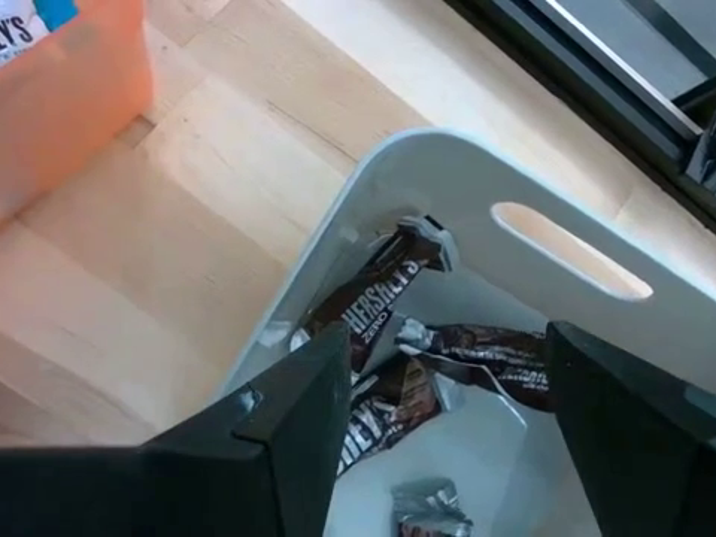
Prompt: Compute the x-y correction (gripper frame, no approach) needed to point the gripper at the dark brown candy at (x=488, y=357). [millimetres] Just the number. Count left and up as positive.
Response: [-16, -40]

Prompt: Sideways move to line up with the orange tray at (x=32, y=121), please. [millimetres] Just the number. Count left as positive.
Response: 118

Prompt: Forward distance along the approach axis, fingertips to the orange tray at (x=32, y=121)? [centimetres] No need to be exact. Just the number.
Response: 4

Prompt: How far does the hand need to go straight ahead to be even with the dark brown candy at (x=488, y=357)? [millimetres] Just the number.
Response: 61

